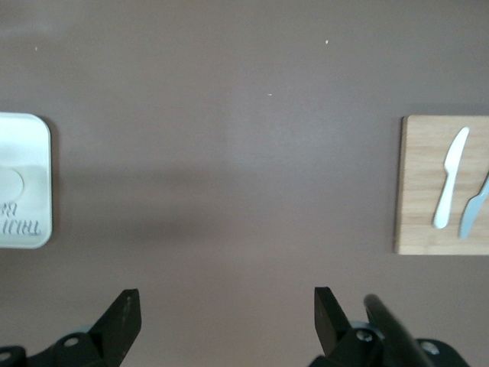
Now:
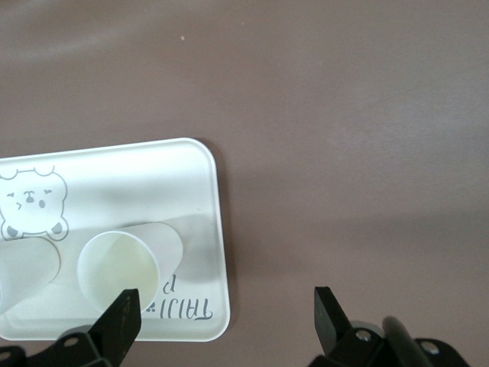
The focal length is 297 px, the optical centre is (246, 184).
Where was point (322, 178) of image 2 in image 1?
[118, 152]
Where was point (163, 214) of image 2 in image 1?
[11, 162]
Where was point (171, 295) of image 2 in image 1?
[12, 217]
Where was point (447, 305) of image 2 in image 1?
[182, 234]
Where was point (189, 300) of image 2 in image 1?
[25, 221]
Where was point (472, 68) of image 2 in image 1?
[205, 102]
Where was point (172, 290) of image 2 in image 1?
[13, 214]
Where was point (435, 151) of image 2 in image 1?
[182, 145]
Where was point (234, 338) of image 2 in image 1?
[54, 248]
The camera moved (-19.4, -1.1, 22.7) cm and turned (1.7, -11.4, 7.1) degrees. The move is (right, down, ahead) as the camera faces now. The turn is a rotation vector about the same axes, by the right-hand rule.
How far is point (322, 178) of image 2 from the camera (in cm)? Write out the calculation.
In image 1: (118, 152)
Lens distortion: small
Without the rotation = (118, 152) rotated by (-1.7, 11.4, -7.1) degrees = (181, 174)
Disparity in x = 181 − 322 = -141 px
Pixels from centre = 181 − 246 = -65 px
Depth = (focal length × move right − pixels from centre × move ahead) / disparity = (297 × (-19.4) − (-65) × 22.7) / (-141) = (-5761.8 − (-1475.5)) / (-141) = -4286.3 / (-141) = 30.4 cm
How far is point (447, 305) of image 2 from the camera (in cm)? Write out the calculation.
In image 1: (182, 234)
Lens distortion: small
Without the rotation = (182, 234) rotated by (-1.7, 11.4, -7.1) degrees = (249, 246)
Disparity in x = 249 − 447 = -198 px
Pixels from centre = 249 − 246 = 3 px
Depth = (focal length × move right − pixels from centre × move ahead) / disparity = (297 × (-19.4) − 3 × 22.7) / (-198) = (-5761.8 − 68.1) / (-198) = -5829.9 / (-198) = 29.4 cm
